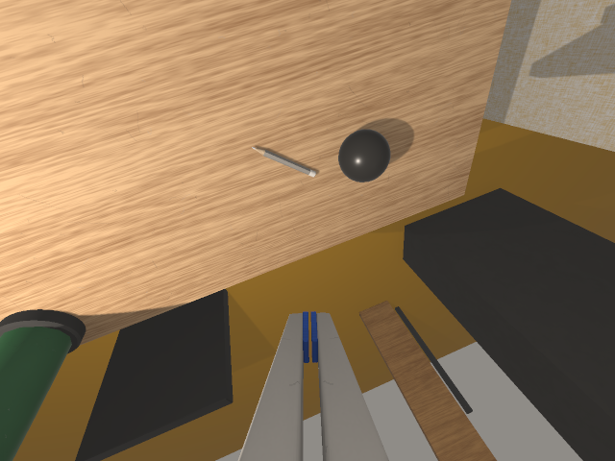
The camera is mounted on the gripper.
Measured from the camera, the farther of the pencil at (285,161) and the spot at pixel (493,342) is the spot at pixel (493,342).
By my estimate, the ball at (364,156) is 262 mm from the camera.
Relative to the camera, the spot at pixel (30,264) sits at a depth of 280 mm.
Seen from the camera, the spot at pixel (422,298) lies further off than the spot at pixel (70,145) by about 2317 mm.
The camera depth at the spot at pixel (587,233) is 1394 mm.
The depth of the spot at pixel (121,320) is 369 mm.
The camera depth at the spot at pixel (496,164) is 1687 mm.
